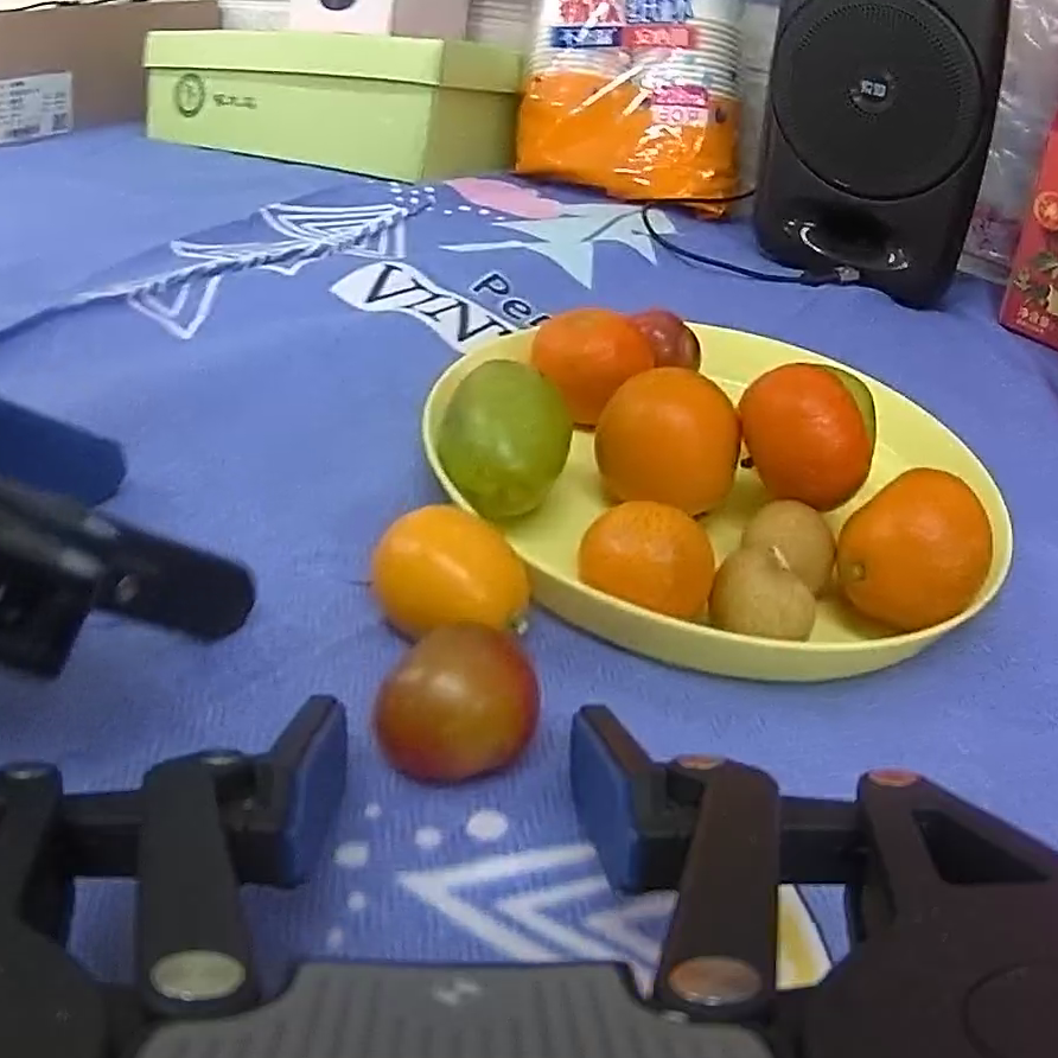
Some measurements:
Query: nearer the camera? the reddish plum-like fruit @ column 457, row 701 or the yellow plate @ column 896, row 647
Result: Going with the reddish plum-like fruit.
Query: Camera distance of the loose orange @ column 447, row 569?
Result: Roughly 19.0 cm from the viewpoint.
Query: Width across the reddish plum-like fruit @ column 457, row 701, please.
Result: Around 3.1 cm across.
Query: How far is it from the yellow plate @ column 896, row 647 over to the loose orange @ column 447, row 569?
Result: 10.6 cm or so.
